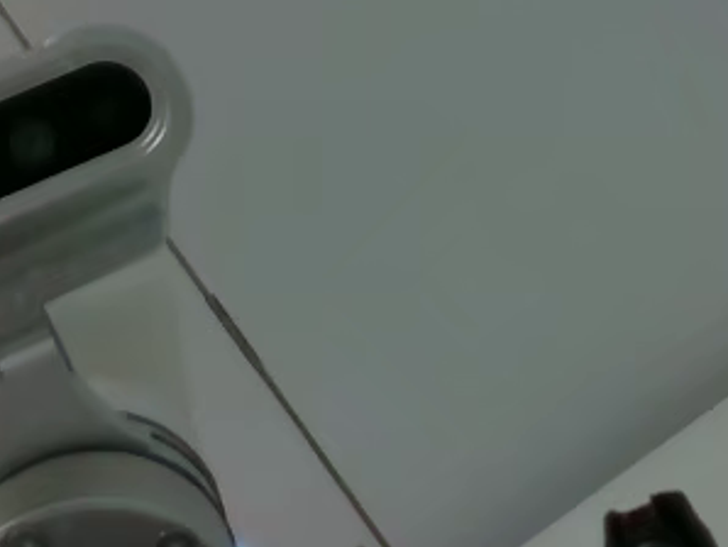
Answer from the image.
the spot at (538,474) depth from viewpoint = 28.1in
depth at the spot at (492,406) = 27.8in
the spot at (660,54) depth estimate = 27.0in
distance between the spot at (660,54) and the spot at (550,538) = 9.5in
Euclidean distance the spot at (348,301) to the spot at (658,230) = 6.0in
